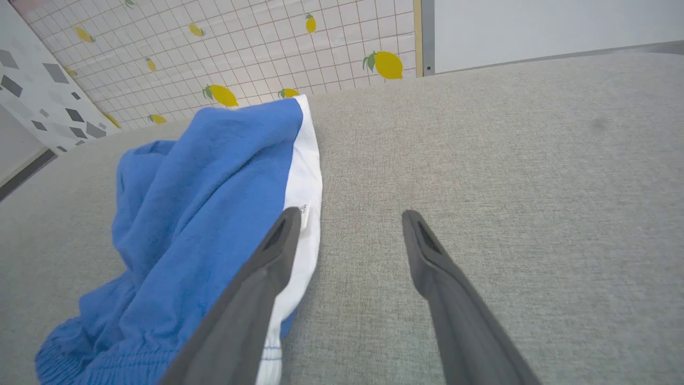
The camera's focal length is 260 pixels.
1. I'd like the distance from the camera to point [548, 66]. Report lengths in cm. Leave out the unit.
30.2
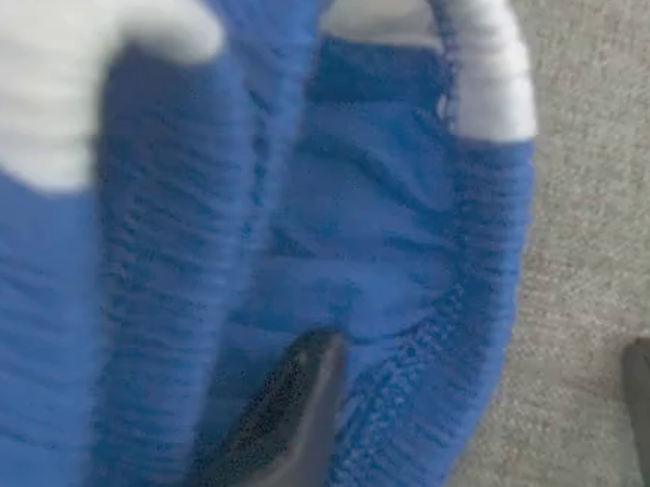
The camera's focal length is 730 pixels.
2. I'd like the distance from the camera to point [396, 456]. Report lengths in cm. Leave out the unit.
9.8
